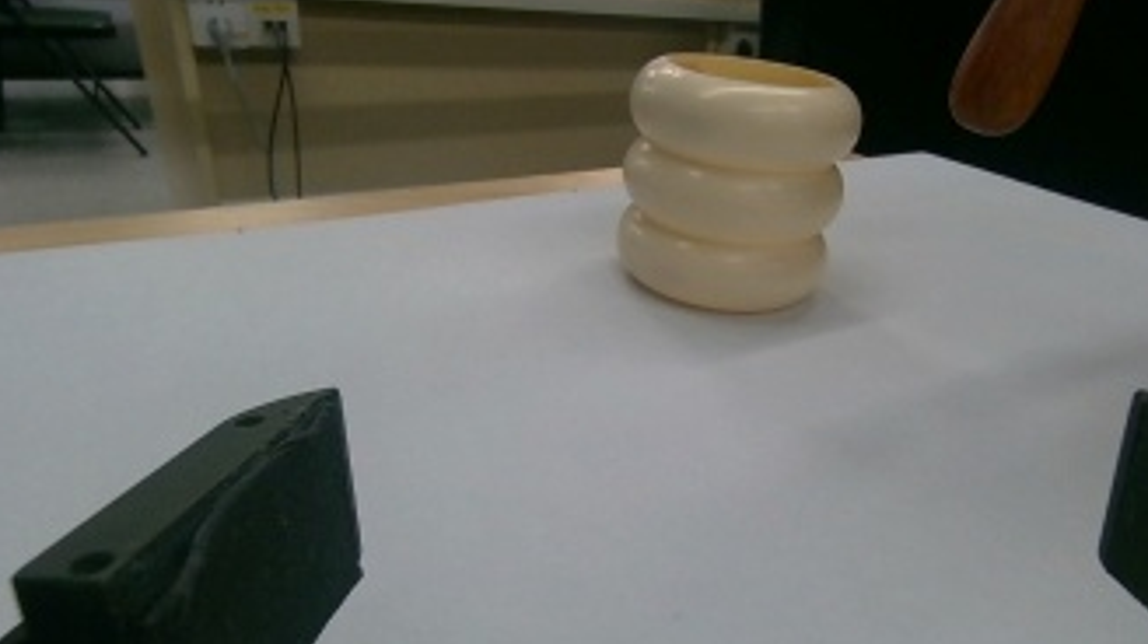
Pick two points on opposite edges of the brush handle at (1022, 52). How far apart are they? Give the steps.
True size ≈ 2.9 cm
Endpoints: (976, 29), (1054, 68)
Size in the image = √((1054 − 976)² + (68 − 29)²) = 87 px
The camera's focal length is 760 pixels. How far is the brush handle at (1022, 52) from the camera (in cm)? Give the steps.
Depth = focal length × true size ÷ size in the image = 760 × 2.9 ÷ 87 = 25.3 cm
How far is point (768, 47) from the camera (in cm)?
168.3
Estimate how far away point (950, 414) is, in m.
0.296
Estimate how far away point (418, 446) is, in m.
0.243
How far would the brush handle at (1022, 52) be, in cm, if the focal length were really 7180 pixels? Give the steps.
Depth = focal length × true size ÷ size in the image = 7180 × 2.9 ÷ 87 = 239.3 cm
